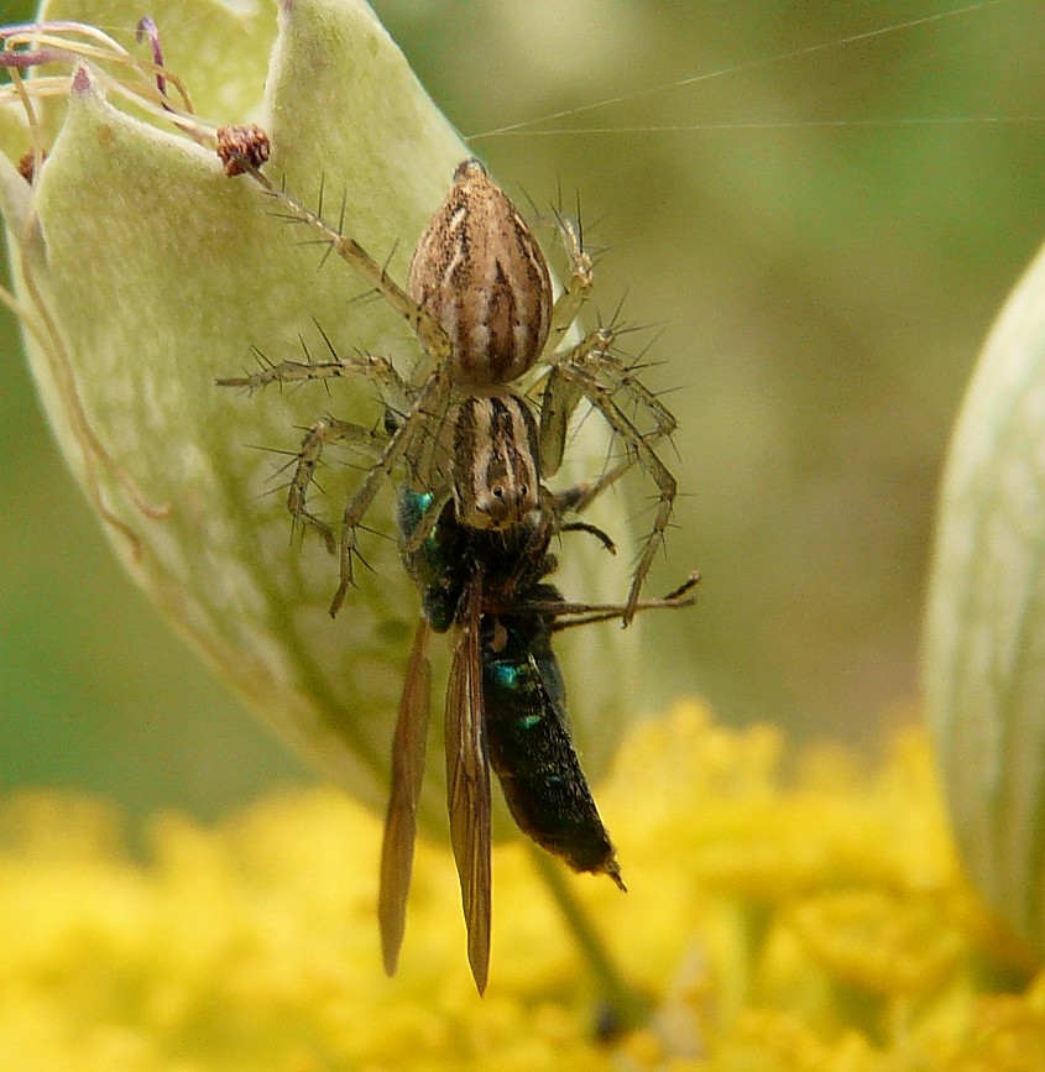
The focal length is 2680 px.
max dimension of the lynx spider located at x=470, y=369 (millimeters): 10
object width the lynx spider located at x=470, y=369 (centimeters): 0.7
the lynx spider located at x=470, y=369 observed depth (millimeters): 48
